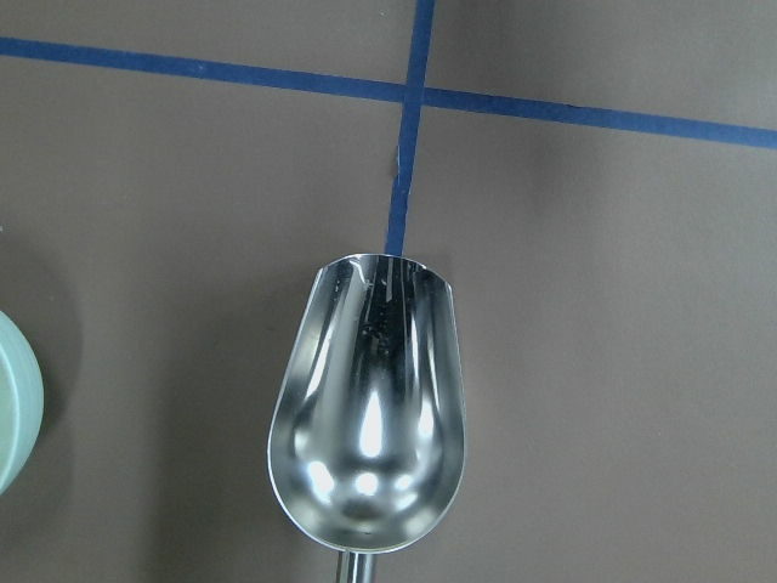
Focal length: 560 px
**Tell me how far into the scene the empty metal scoop seen at (363, 400) sits, measured from the camera. Answer in a sentence.**
It's roughly 29 cm from the lens.

**The empty metal scoop seen at (363, 400): how wide? Tell me briefly.**
Around 10 cm across.

**Determine the length of the empty metal scoop seen at (363, 400). Tell me briefly.**
15 cm end to end.

